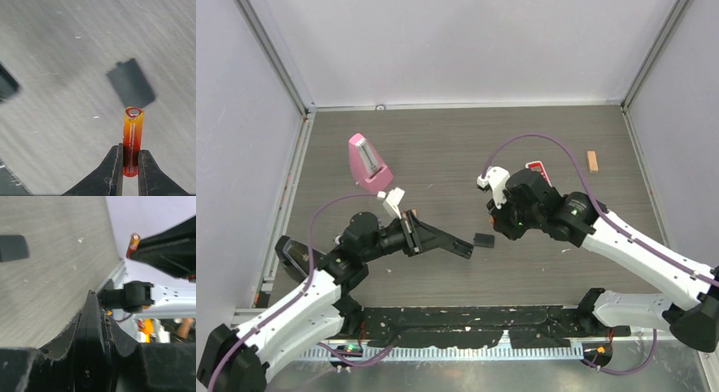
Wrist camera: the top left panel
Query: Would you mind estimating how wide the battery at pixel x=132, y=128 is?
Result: 1.0 cm
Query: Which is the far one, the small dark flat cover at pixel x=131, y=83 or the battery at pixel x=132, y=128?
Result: the small dark flat cover
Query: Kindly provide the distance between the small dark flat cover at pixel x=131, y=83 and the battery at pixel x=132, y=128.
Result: 17.6 cm
